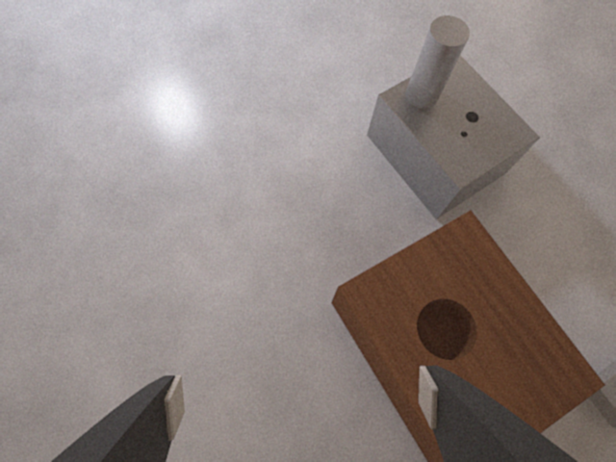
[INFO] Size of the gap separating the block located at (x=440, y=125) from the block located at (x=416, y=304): 16 millimetres
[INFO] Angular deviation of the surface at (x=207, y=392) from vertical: 90 degrees
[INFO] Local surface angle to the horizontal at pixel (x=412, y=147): 90 degrees
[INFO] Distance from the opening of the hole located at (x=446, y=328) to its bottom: 27 millimetres
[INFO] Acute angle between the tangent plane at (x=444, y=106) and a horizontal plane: 0 degrees
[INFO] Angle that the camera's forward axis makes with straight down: 21 degrees
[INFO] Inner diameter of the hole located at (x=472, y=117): 10 millimetres
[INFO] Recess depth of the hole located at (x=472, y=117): 8 millimetres
